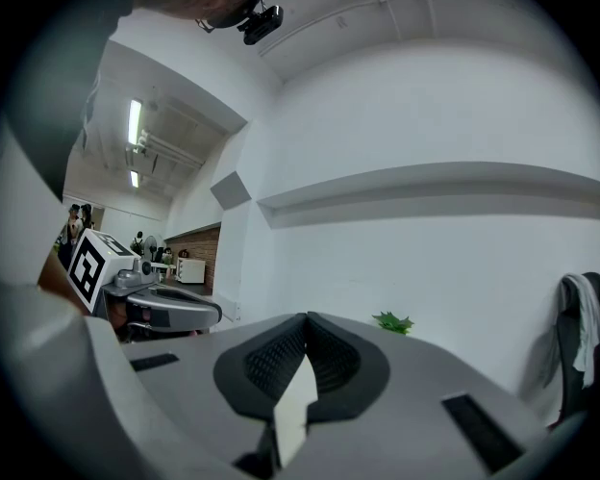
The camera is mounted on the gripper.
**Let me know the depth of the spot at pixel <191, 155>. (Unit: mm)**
2164 mm.

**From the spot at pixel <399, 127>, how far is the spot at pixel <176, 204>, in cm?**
436.8 cm.

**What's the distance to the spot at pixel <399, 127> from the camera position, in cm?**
46.0 cm.

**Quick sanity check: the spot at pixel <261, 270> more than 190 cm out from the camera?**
Nope.

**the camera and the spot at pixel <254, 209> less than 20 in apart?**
Nope.

